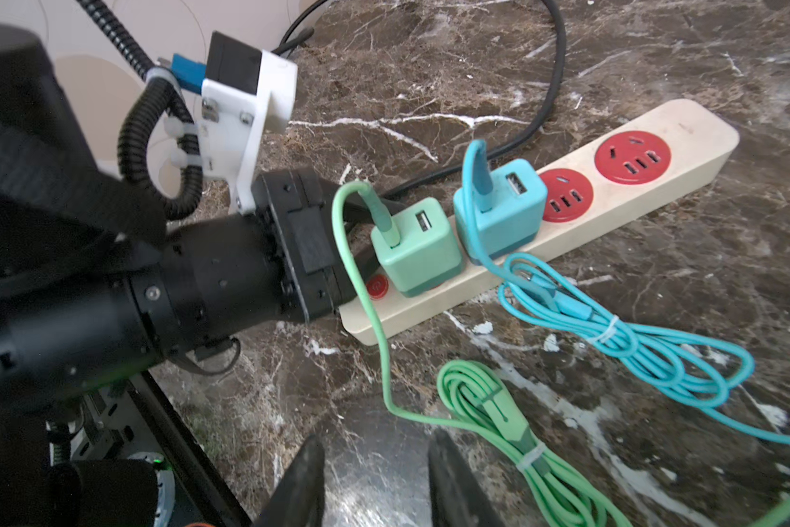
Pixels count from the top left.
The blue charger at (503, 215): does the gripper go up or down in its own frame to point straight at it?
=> Shift up.
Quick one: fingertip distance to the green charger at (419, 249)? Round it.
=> 10 centimetres from the fingertips.
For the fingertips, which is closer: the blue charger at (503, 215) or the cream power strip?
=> It's the blue charger.
